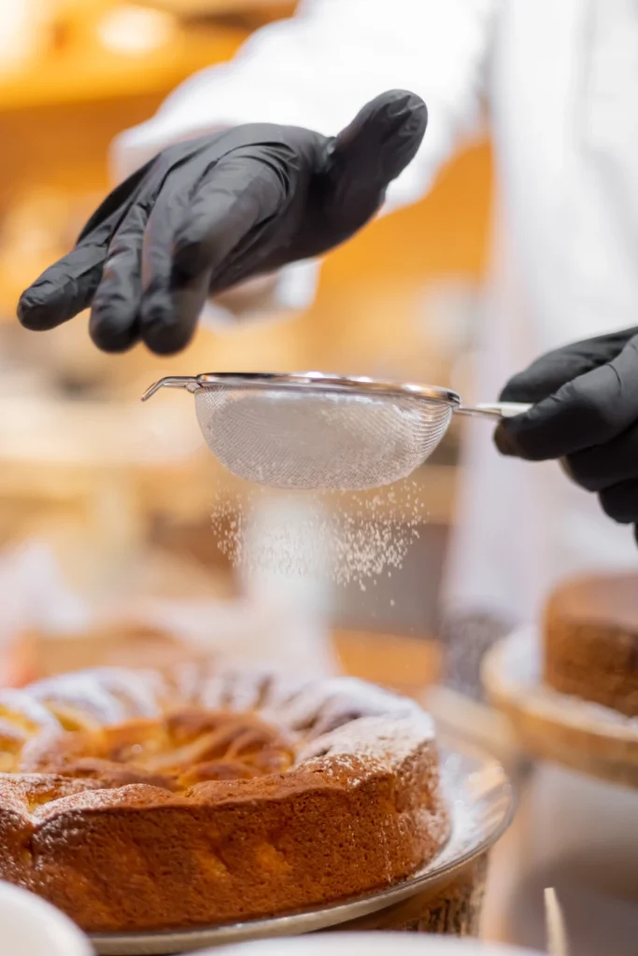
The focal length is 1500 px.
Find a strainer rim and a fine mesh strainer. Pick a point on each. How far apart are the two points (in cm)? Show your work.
Strainer rim: pixel (314, 384), depth ≈ 55.9 cm
Fine mesh strainer: pixel (320, 427), depth ≈ 57.6 cm
Offset in the image plane ≈ 1.6 cm
Depth offset = 57.6 - 55.9 = 1.7 cm
Straight-line distance = sqrt(offset in the image plane^2 + depth offset^2) = sqrt(1.6^2 + 1.7^2) = 2.3 cm
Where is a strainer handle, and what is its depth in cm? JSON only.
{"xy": [494, 410], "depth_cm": 62.1}
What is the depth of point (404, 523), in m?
0.623
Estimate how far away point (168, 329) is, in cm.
54.0
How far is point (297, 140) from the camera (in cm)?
64.0
